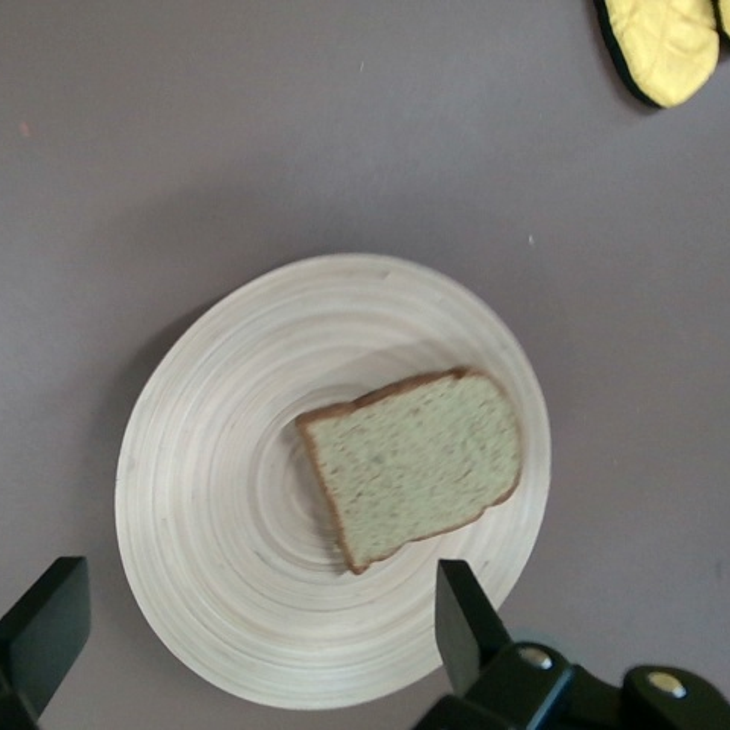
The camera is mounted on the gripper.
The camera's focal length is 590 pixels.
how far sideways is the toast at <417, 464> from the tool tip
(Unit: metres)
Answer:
0.090 right
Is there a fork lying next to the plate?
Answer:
No, there isn't.
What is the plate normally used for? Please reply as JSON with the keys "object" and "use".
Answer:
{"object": "plate", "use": "holding and serving food"}
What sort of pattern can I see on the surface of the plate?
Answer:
Concentric rings
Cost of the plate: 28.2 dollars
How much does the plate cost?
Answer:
28.2 dollars
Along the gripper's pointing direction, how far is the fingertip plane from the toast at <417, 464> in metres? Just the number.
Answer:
0.234
